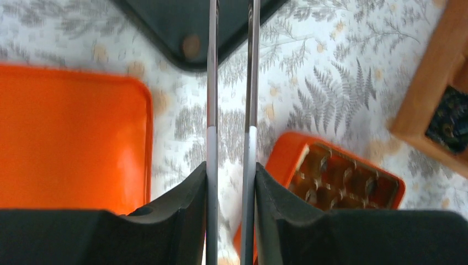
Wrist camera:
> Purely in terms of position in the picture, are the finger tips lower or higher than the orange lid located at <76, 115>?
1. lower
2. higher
1. lower
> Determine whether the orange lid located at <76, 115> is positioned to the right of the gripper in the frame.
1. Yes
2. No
2. No
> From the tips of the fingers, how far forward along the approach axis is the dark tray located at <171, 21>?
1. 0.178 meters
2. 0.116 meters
1. 0.178 meters
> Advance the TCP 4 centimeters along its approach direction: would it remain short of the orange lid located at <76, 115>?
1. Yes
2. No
1. Yes
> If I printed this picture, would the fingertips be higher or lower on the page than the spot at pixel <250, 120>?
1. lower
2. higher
1. lower
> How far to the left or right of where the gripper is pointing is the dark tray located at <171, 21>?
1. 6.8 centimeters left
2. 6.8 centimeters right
1. 6.8 centimeters left
